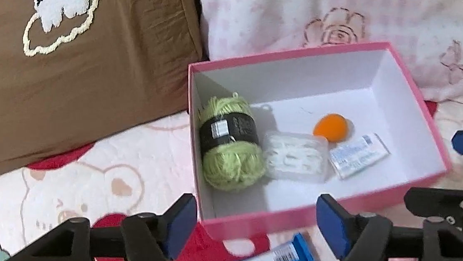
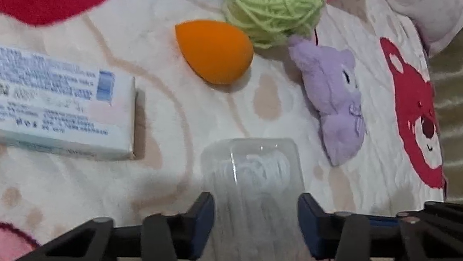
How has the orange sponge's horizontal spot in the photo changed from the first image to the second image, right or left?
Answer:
left
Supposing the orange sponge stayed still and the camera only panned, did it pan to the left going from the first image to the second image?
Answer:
no
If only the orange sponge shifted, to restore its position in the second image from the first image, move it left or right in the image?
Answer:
left
